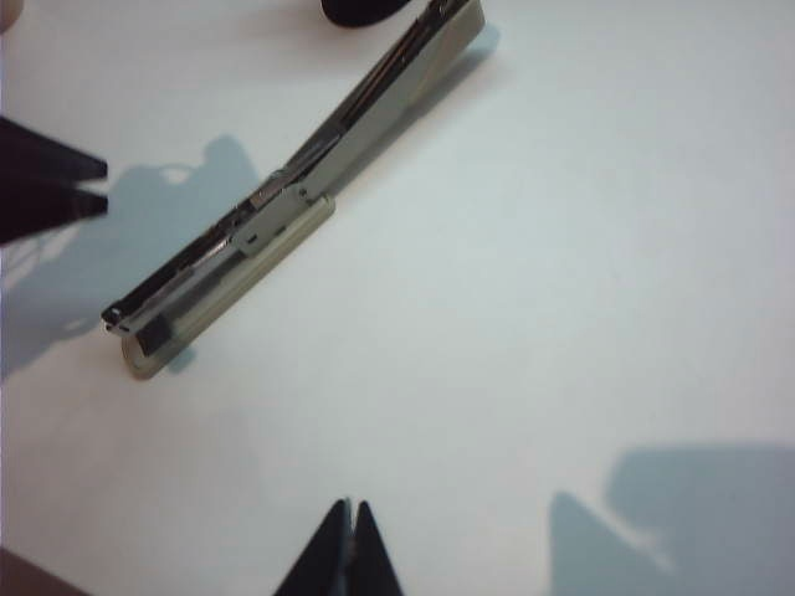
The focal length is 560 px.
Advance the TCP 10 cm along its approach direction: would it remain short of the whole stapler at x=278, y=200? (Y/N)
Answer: Y.
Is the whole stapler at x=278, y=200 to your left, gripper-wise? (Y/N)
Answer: Y.
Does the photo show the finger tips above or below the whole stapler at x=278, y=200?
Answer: Below.
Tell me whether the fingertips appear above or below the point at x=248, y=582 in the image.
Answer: Above.
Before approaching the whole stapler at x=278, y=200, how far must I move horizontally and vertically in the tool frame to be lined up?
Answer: 6.8 cm left / 4.1 cm down.
